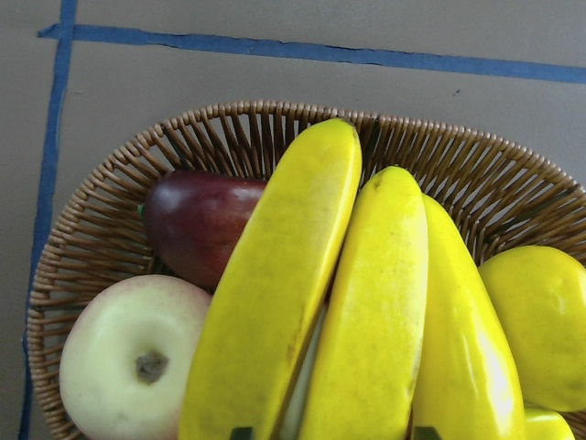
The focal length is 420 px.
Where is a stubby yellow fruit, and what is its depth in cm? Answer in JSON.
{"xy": [537, 322], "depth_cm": 18.4}
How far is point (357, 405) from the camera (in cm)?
14.5
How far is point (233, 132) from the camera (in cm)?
22.4
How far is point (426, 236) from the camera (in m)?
0.173
